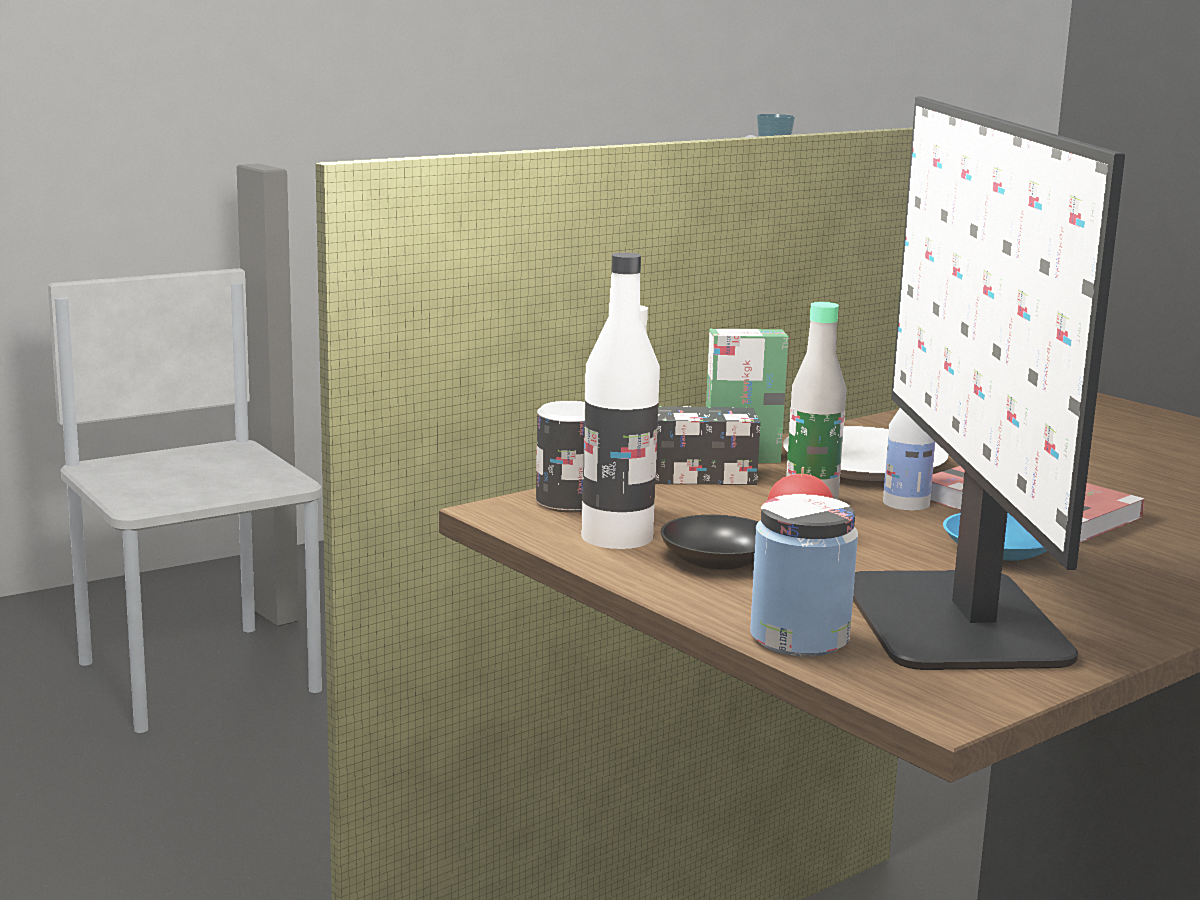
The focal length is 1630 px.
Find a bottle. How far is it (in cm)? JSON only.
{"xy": [908, 465], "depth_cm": 183.2}
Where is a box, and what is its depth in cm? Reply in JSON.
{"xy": [707, 445], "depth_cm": 190.3}
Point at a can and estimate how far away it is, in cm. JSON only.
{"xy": [560, 456], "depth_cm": 178.5}
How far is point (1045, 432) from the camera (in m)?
1.289
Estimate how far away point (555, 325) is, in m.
2.131
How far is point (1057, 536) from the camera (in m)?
1.264
